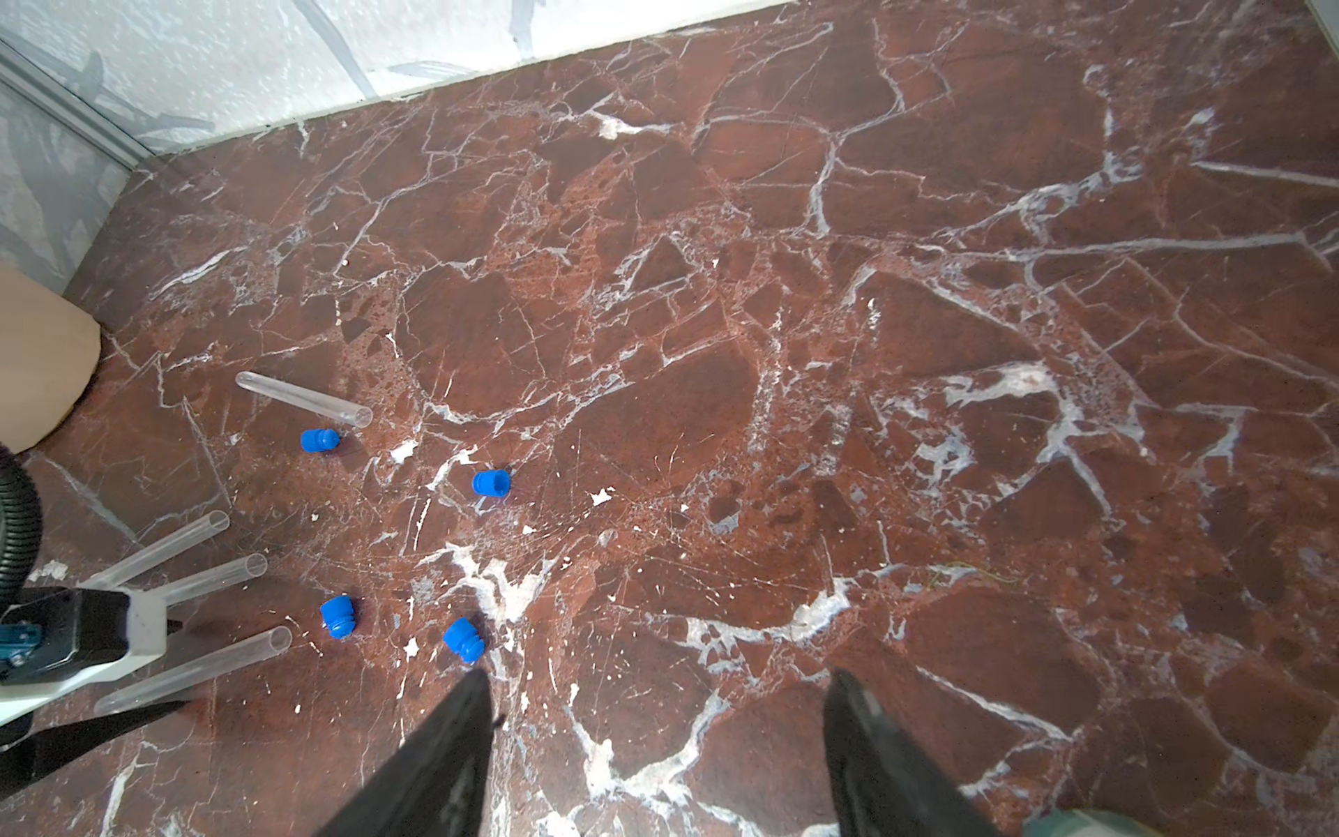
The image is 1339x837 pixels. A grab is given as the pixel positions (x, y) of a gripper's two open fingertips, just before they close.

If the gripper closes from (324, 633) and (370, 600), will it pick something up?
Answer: Yes

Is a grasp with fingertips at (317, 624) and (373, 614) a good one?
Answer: Yes

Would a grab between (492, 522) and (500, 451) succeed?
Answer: Yes

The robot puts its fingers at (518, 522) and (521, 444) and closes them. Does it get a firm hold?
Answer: No

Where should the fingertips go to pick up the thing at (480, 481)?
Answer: [[494, 516], [497, 458]]

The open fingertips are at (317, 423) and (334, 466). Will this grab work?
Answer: Yes

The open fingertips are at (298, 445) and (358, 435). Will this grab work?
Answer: Yes

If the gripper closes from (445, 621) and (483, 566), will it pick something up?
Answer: No

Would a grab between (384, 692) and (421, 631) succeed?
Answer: No

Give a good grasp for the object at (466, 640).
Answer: [[451, 669], [493, 612]]

